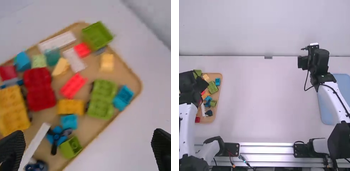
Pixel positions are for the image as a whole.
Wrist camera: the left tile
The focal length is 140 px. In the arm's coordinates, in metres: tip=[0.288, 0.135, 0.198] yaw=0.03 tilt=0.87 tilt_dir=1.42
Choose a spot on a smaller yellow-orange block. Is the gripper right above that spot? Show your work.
Smaller yellow-orange block: at (70, 107)
Going straight down, the gripper lands at: (68, 141)
Error right in the picture ~ 0.000 m
Error up in the picture ~ 0.072 m
Picture right, in the arm's axes = (cos(yaw), sin(yaw)) = (cos(0.03), sin(0.03)) = (1.000, 0.030)
Picture up, in the arm's axes = (-sin(yaw), cos(yaw)) = (-0.030, 1.000)
Move = error right * picture right + error up * picture up = 0.000 * (1.000, 0.030) + 0.072 * (-0.030, 1.000) = (-0.002, 0.072) m
Goal = tip + move = (0.288, 0.135) + (-0.002, 0.072) = (0.286, 0.207) m
Distance to move = sqrt((-0.002)**2 + 0.072**2) = 0.072 m
Lined up (within 0.02 m)? 0.072 >= 0.02, so no
